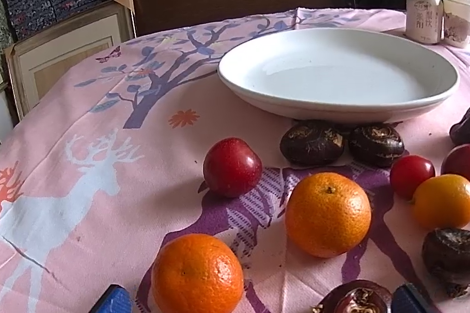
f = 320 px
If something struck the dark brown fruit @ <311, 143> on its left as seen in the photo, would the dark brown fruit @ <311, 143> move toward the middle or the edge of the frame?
the edge

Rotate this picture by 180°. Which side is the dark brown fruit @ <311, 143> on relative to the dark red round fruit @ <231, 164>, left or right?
left

